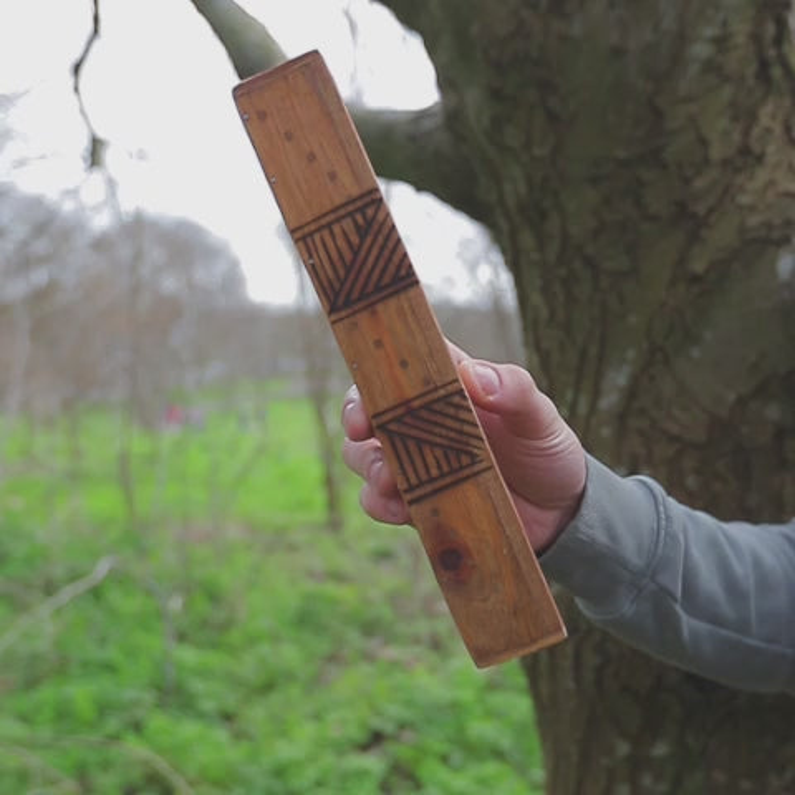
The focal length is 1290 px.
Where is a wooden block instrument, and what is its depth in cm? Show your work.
Location: (398, 361)
Edge pixels: (279, 68), (522, 650)
Span in the image = √((522 − 279)² + (650 − 68)²) = 631 px
Real span ≈ 29.5 cm
Distance = focal length × real span / span in the image = 1290 × 29.5 / 631 = 60.3 cm
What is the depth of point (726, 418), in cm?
78.8
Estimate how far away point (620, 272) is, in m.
0.82
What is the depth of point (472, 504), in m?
0.60
